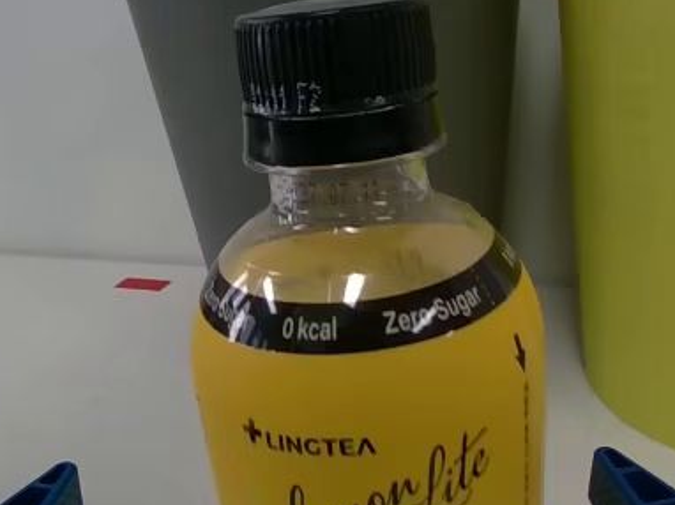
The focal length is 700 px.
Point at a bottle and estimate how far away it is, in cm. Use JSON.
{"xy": [371, 504], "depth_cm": 10.3}
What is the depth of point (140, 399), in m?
0.402
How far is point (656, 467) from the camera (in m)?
0.302
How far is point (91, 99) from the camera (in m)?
0.554
